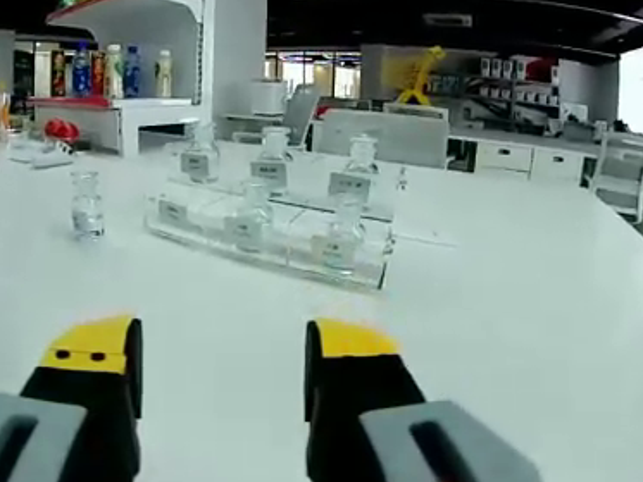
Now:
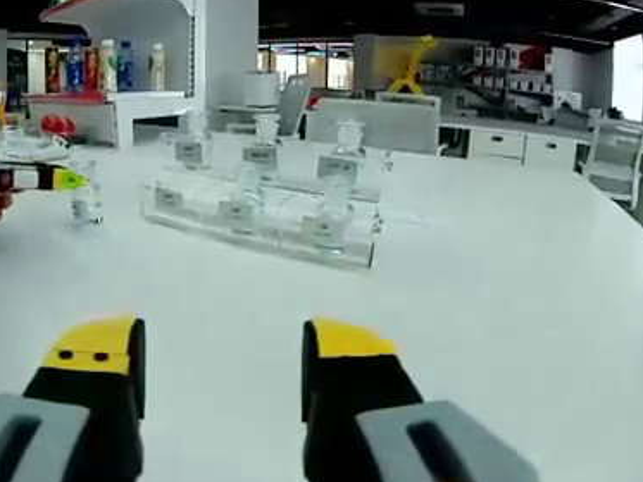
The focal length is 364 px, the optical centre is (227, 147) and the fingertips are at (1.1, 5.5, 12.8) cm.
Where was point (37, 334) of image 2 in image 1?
[33, 350]
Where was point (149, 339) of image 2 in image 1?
[145, 340]
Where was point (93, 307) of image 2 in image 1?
[91, 312]
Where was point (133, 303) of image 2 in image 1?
[132, 307]
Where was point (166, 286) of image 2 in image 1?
[169, 301]
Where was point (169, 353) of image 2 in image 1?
[171, 374]
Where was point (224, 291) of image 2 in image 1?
[230, 312]
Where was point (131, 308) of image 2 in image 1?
[129, 310]
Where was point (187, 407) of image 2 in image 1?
[188, 418]
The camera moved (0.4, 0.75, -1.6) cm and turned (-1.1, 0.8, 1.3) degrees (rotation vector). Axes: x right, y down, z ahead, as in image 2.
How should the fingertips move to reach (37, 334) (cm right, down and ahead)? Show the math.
Match in image 1: (33, 350)
Lens distortion: too large to triangulate
Depth by eye ≈ 24.4 cm
Right of the camera ≈ -16.0 cm
Down from the camera ≈ 15.7 cm
From the fingertips = (right, down, depth) - fingertips = (-16.0, 15.7, 24.4) - (1.1, 5.5, 12.8) = (-17.1, 10.2, 11.6) cm
Would the fingertips close on that exact spot? no
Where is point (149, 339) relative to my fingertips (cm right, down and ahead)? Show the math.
Match in image 1: (145, 340)
Lens distortion: too large to triangulate
Depth by eye ≈ 25.8 cm
Right of the camera ≈ -6.3 cm
Down from the camera ≈ 15.5 cm
From the fingertips = (right, down, depth) - fingertips = (-6.3, 15.5, 25.8) - (1.1, 5.5, 12.8) = (-7.4, 10.0, 13.0) cm
Would the fingertips close on that exact spot? no
